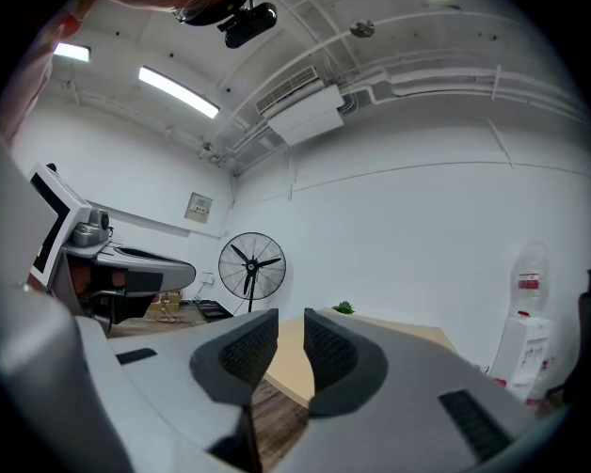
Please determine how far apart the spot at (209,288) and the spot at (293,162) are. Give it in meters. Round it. Around 2.8 metres.
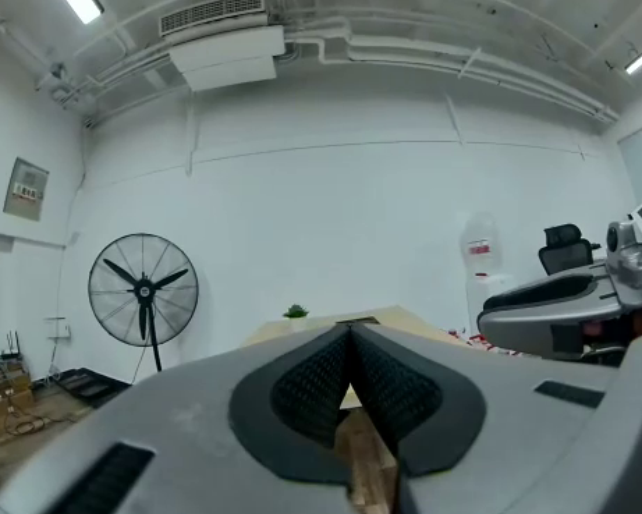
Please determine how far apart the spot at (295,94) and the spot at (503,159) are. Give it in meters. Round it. Around 2.2 metres.
